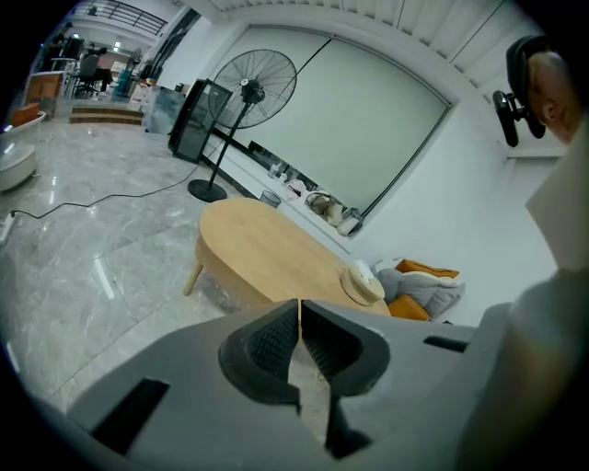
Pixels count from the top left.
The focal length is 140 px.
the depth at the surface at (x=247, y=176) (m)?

Around 1.537 metres.

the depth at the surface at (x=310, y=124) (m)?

Around 1.341 metres.

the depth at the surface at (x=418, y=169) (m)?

Around 1.019 metres.

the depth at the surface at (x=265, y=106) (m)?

Around 0.856 metres.

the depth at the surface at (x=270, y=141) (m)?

Around 1.518 metres.

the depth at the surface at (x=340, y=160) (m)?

Around 1.417 metres.

